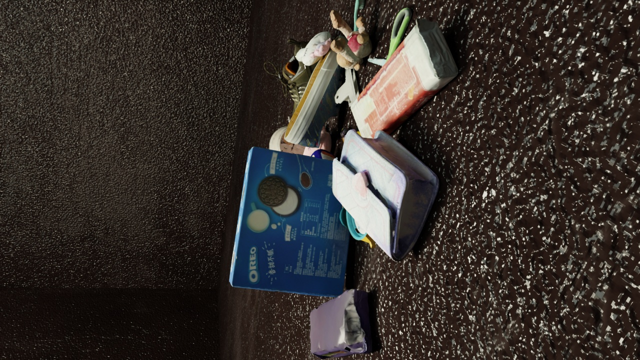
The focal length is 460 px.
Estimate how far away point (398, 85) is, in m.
0.61
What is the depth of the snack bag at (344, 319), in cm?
77.8
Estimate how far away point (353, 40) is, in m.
0.77
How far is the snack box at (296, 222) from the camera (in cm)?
80.1
